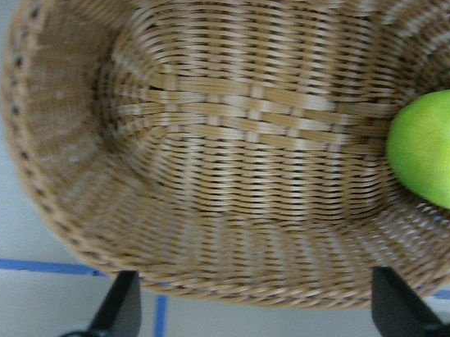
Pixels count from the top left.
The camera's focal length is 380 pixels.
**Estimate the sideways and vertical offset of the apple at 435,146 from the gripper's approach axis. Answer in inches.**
5 inches right; 2 inches up.

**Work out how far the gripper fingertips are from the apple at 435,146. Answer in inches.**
6 inches.

